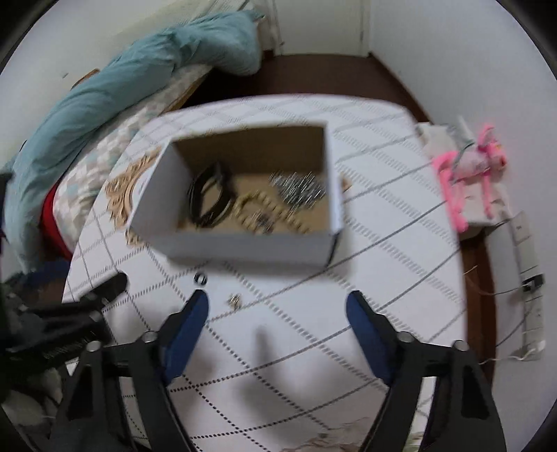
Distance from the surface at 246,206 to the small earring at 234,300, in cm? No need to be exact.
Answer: Approximately 10 cm
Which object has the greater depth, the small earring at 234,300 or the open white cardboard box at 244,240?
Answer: The small earring
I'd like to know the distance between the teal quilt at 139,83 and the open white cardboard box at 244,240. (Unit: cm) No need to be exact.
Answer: Approximately 58 cm
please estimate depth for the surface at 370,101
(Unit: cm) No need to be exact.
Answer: Approximately 32 cm
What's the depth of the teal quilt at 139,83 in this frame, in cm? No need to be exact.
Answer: Approximately 37 cm
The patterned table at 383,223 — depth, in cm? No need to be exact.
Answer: Approximately 21 cm
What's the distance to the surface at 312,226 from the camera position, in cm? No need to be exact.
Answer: Approximately 22 cm
